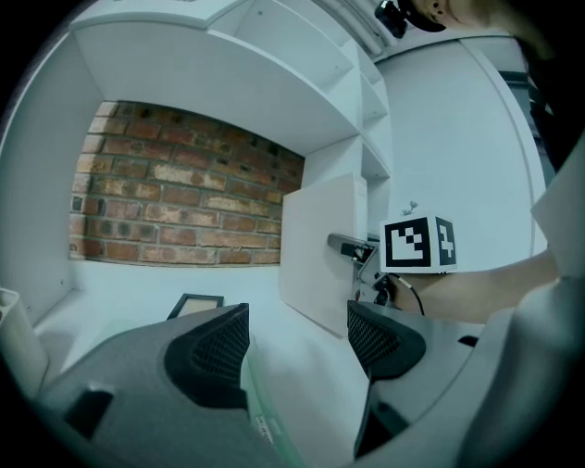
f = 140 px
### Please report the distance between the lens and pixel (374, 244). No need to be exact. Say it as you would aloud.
Seventeen centimetres.

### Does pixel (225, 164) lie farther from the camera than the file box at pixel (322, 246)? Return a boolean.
True

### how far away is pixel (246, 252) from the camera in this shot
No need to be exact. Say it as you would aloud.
Forty-eight centimetres.

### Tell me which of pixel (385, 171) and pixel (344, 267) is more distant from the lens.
Pixel (385, 171).

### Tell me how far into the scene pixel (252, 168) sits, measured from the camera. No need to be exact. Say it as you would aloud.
Forty-five centimetres.

